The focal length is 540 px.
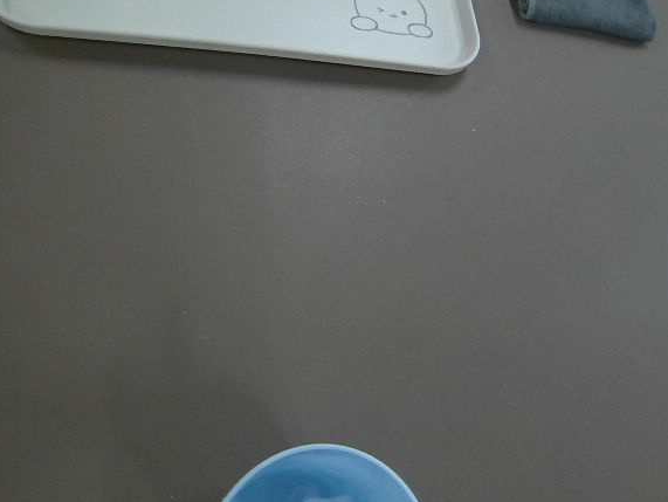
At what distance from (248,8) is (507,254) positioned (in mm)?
222

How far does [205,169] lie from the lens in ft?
0.974

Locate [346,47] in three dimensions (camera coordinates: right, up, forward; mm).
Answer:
(8, 132, 352)

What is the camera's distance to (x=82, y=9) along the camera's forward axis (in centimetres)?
31.0

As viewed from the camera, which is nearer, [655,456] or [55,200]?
[55,200]

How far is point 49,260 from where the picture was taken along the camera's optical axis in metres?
0.259

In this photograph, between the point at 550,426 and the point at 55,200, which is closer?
the point at 55,200

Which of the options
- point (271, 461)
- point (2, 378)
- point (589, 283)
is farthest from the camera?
point (589, 283)

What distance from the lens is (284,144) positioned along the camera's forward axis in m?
0.316

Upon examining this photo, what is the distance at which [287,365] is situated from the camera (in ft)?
0.888

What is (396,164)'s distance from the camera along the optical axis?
33.2 cm

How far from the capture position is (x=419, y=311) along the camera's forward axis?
0.986ft

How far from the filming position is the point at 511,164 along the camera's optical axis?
0.356 meters

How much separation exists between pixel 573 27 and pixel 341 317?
30.5 cm

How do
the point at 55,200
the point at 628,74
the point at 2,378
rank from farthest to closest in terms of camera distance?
the point at 628,74 → the point at 55,200 → the point at 2,378

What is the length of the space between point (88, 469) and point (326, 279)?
14.2 centimetres

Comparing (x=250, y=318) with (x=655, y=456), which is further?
(x=655, y=456)

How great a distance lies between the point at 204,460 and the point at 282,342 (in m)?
0.065

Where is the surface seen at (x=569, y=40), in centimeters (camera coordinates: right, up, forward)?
(18.0, 16.1, 41.6)

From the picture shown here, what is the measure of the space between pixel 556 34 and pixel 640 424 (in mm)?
283

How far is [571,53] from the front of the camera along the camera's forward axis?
41.1cm

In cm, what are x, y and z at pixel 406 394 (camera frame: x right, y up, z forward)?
(3.7, -7.4, 28.1)

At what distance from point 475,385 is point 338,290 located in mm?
89
